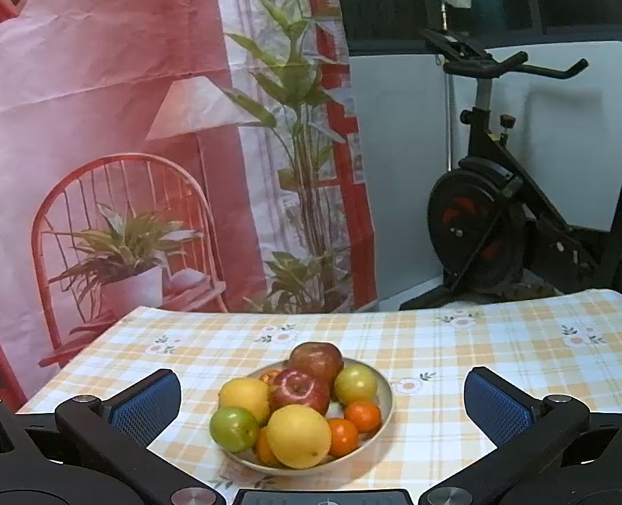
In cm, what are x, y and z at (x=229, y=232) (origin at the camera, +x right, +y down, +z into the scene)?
(-18.9, -4.8, 100.4)

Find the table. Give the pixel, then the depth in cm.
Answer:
(518,363), 48.0 cm

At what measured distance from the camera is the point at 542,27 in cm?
135.6

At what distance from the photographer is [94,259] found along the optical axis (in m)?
0.799

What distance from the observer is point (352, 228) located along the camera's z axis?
124.5cm

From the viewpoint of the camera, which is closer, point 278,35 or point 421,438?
point 421,438

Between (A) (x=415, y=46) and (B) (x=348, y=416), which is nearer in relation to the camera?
(B) (x=348, y=416)

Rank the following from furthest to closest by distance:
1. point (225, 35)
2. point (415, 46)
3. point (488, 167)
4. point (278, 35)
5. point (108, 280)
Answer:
point (415, 46), point (488, 167), point (278, 35), point (225, 35), point (108, 280)

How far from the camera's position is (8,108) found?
631mm

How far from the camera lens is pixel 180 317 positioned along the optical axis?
2.530 ft

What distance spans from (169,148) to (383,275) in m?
1.143

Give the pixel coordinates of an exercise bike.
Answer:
[536, 212]

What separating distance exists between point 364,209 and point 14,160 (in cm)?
92.9

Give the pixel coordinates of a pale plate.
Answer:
(385, 387)

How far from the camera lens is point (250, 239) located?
41.19 inches

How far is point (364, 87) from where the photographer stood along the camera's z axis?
1.595 meters

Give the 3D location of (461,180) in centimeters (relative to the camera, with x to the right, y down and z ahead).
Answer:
(53.3, -25.7, 146.6)

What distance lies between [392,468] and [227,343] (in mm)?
361

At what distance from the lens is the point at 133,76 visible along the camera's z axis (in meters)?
0.784

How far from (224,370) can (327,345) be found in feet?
0.576
